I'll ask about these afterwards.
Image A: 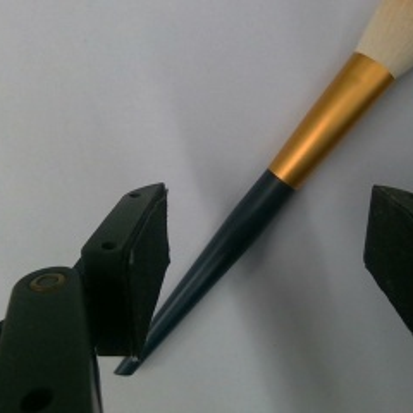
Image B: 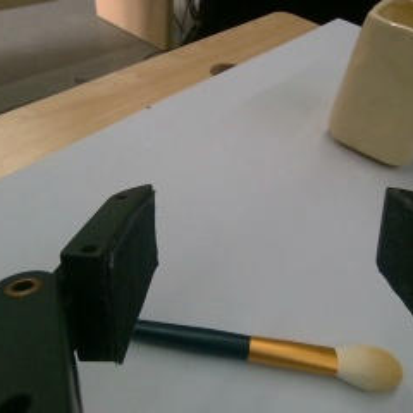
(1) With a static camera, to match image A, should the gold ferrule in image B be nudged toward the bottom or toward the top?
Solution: toward the top
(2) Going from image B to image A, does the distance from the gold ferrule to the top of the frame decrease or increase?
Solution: decrease
